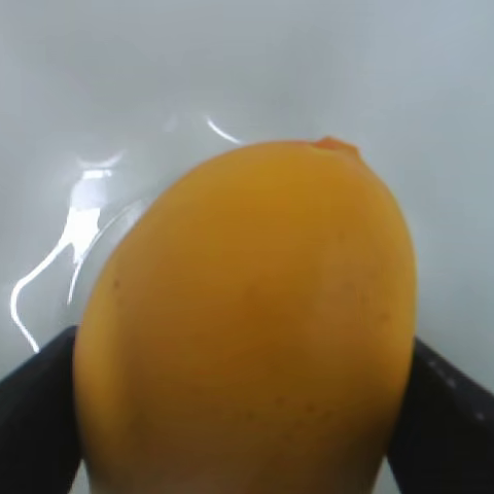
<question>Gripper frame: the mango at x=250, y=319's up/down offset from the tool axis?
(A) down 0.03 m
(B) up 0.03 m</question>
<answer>B</answer>
